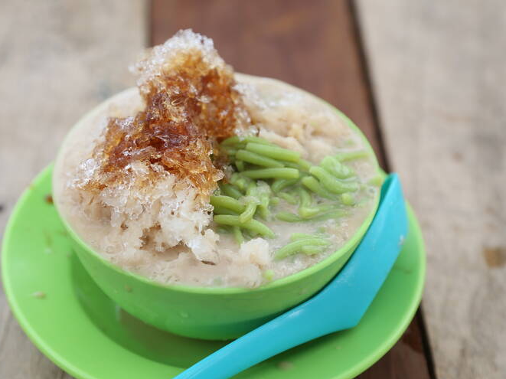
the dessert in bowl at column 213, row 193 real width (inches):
4.5
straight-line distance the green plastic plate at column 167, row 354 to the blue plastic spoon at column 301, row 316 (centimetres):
5.5
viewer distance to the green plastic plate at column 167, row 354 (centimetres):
36.2
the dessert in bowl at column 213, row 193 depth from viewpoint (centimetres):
34.4
